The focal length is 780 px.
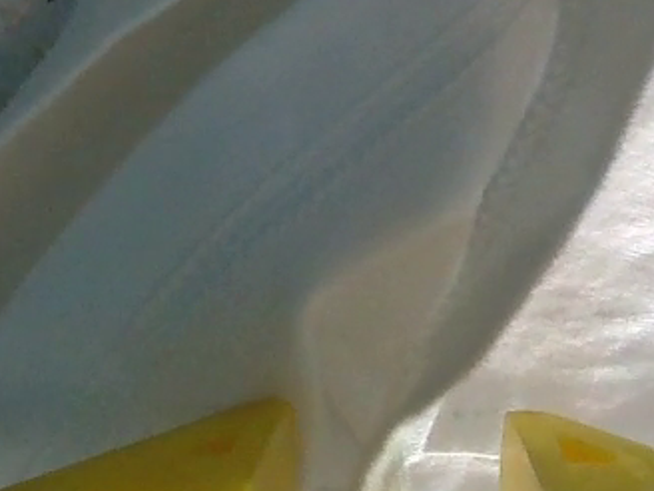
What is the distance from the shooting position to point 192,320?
99 mm

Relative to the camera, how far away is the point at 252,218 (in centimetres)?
9.8

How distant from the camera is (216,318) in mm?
99

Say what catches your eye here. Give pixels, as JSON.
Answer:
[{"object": "t-shirt", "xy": [349, 188]}]

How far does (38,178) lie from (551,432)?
7.0cm

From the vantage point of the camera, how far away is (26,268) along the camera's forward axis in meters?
0.104

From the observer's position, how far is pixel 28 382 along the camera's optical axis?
9.9 cm

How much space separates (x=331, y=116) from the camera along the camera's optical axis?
9.7cm

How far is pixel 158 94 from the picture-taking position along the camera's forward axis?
105mm

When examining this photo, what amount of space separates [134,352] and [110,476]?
0.078 feet

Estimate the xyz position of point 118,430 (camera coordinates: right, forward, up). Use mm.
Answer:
(-25, 100, -22)

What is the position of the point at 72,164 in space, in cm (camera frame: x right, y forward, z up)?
(-3.3, 10.3, 1.1)

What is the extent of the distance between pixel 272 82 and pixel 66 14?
0.106 ft

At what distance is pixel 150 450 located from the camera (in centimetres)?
8.1

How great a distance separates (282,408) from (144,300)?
0.072ft
